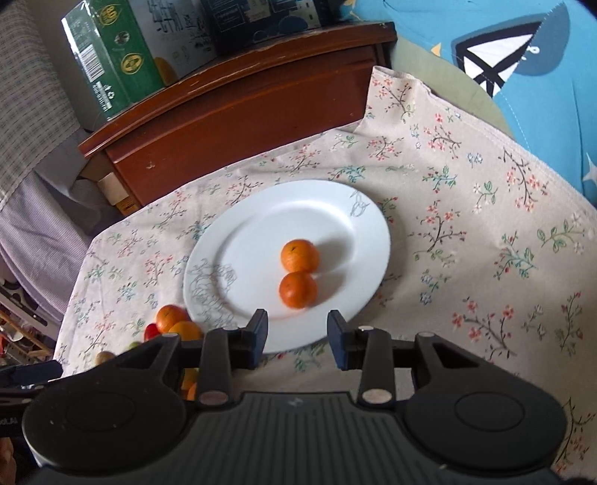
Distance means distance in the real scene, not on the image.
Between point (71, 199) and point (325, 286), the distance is 582 millimetres.
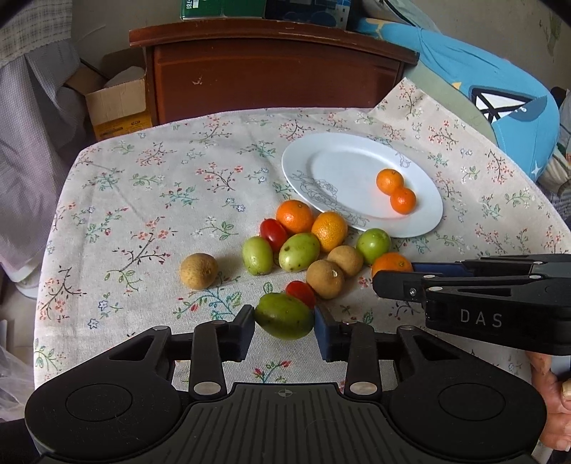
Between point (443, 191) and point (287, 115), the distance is 274 millimetres.
